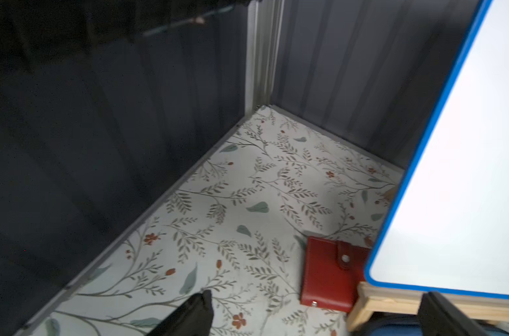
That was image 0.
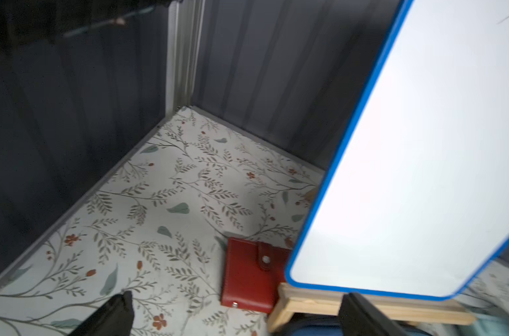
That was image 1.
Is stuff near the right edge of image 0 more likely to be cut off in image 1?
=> no
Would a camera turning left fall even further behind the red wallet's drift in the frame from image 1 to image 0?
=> yes
